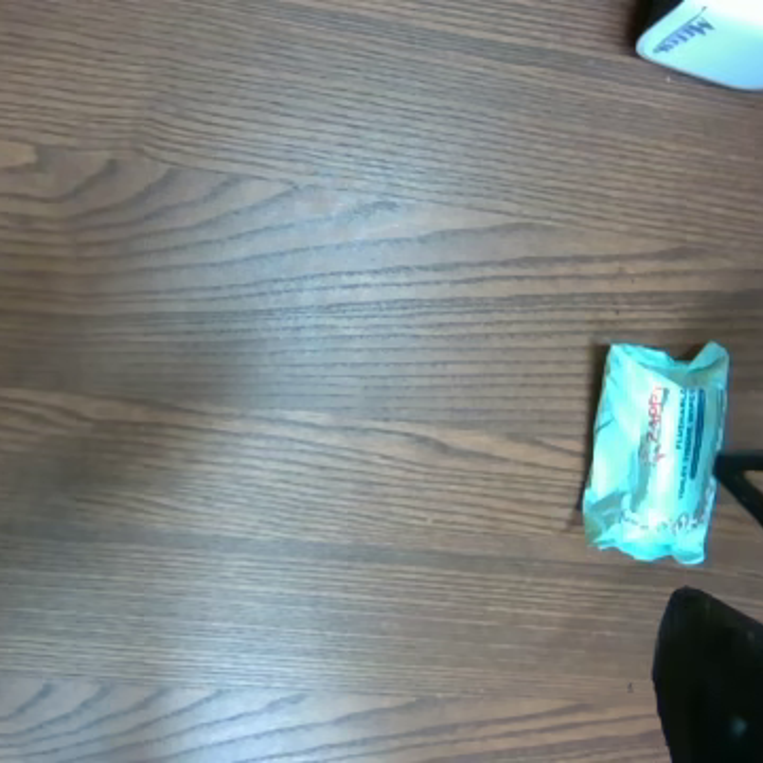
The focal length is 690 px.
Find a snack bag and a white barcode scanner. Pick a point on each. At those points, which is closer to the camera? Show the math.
Snack bag: pixel (664, 395), depth ≈ 38.4 cm
White barcode scanner: pixel (749, 43), depth ≈ 34.0 cm
Compare the depths: 34.0 < 38.4
Answer: white barcode scanner
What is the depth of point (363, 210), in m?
0.368
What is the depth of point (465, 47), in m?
0.365
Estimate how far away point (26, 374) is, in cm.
35.5
